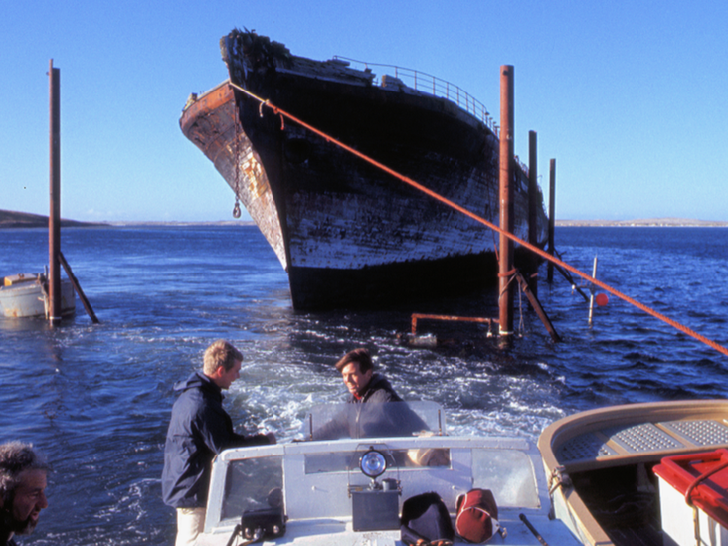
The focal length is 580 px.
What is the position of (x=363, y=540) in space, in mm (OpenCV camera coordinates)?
(-3, 1175, 2569)

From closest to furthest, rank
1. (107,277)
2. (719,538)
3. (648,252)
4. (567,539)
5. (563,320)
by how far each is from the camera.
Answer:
(567,539)
(719,538)
(563,320)
(107,277)
(648,252)

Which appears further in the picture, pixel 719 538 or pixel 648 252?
pixel 648 252

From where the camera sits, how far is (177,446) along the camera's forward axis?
3.19 m

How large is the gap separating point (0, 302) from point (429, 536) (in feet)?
57.8

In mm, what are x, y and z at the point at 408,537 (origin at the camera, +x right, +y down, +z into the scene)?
(191, 1144, 2530)

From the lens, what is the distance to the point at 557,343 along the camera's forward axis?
1352 centimetres

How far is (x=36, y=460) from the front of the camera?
217cm

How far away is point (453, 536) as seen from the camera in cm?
254

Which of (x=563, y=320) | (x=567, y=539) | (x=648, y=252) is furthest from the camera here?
(x=648, y=252)

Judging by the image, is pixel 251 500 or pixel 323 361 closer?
pixel 251 500

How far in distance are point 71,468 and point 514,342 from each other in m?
9.72

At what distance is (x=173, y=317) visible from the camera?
1715cm

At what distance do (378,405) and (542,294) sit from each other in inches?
908

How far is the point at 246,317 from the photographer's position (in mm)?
17277

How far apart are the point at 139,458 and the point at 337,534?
467 centimetres

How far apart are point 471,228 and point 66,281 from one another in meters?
12.9

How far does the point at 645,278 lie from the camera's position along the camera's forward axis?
31.9 meters

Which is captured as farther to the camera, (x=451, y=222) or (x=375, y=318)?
(x=451, y=222)

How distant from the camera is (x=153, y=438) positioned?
7.19 meters

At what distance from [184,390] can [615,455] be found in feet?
10.8

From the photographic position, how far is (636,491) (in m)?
4.65

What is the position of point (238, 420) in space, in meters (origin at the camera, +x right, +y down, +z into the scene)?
(-1.69, 1.98, 7.84)
